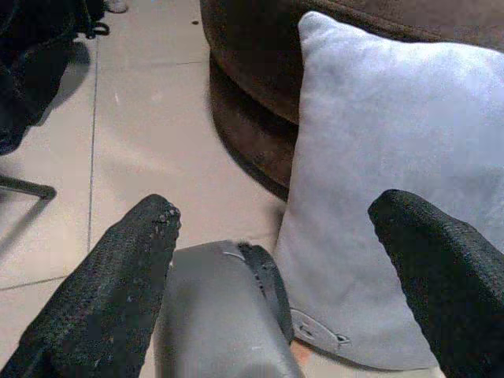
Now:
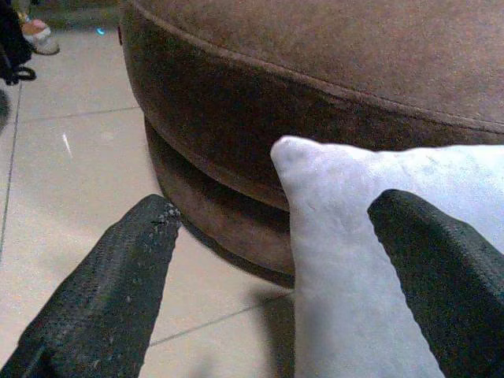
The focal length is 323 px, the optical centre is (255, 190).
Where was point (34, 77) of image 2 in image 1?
[108, 32]
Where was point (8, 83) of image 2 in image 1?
[87, 38]
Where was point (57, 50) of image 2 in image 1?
[126, 9]
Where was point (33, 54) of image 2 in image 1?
[106, 13]
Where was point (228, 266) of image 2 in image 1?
[273, 193]
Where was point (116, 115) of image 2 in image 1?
[178, 67]
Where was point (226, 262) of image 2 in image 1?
[271, 190]
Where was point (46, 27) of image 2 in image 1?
out of view
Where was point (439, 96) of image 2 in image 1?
[460, 26]
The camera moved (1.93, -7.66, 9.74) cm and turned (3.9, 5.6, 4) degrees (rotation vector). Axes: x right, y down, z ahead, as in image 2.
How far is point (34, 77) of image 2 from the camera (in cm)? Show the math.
In image 1: (108, 32)
Lens distortion: small
Corrected for the turn = (108, 32) rotated by (-3.9, -5.6, -4) degrees = (63, 63)
Parallax in x = 63 - 34 = 29 px
Pixels from centre = 63 - 255 = -192 px
Depth = (focal length * move right - pixels from centre * move ahead) / parallax = (323 * 1.93 - (-192) * 9.74) / 29 = (623.39 - (-1870.08)) / 29 = 2493.47 / 29 = 86.0 cm
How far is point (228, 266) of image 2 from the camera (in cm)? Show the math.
In image 1: (273, 193)
Lens distortion: small
Corrected for the turn = (273, 193) rotated by (-3.9, -5.6, -4) degrees = (242, 215)
Parallax in y = 215 - 266 = -51 px
Pixels from centre = 215 - 190 = 25 px
Depth = (focal length * move down - pixels from centre * move ahead) / parallax = (323 * (-7.66) - 25 * 9.74) / (-51) = (-2474.18 - 243.5) / (-51) = -2717.68 / (-51) = 53.3 cm
